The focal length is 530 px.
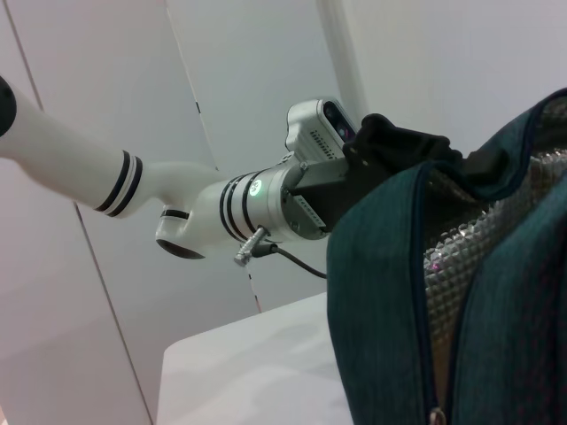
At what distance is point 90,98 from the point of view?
1453 millimetres

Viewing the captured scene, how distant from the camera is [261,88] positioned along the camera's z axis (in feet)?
4.70

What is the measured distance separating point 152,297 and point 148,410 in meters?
0.35

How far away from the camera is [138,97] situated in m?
1.46

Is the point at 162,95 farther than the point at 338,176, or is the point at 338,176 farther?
the point at 162,95

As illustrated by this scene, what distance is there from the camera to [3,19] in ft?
4.59

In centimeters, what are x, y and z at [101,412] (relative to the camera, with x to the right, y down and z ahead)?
(-55.4, 58.2, 159.3)

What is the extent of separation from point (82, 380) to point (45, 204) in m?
0.52

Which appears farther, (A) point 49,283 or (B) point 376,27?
(A) point 49,283

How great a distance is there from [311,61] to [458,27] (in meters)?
0.61

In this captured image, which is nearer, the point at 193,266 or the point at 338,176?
the point at 338,176

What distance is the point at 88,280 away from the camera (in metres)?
1.53

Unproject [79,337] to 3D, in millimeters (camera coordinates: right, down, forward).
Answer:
(-603, 353, 1551)

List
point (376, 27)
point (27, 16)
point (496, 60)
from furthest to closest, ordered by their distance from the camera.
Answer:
point (27, 16)
point (376, 27)
point (496, 60)

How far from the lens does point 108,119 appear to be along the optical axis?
4.811ft

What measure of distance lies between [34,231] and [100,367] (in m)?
0.43

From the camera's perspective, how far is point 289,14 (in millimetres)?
1384

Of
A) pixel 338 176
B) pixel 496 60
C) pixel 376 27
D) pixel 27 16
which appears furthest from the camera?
pixel 27 16

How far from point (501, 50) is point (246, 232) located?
1.597 ft

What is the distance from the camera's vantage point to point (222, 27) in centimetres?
141.2

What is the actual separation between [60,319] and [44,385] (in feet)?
0.67

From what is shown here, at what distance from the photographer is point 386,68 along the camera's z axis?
116.8 centimetres

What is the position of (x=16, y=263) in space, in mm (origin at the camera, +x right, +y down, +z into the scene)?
(-755, 135, 1496)
